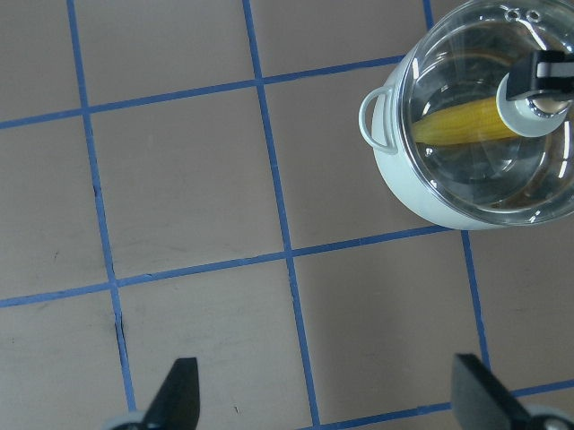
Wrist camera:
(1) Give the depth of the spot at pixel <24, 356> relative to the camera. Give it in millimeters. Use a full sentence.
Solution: The spot at pixel <24, 356> is at a depth of 553 millimetres.
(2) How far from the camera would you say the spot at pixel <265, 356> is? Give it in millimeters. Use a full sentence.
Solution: The camera's distance to the spot at pixel <265, 356> comes out to 555 millimetres.
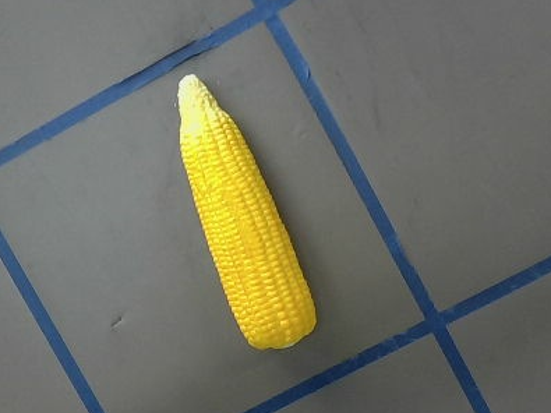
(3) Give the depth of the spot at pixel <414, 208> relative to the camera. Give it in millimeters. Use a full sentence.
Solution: The spot at pixel <414, 208> is at a depth of 435 millimetres.
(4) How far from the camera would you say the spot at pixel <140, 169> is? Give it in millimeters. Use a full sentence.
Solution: The camera's distance to the spot at pixel <140, 169> comes out to 440 millimetres.
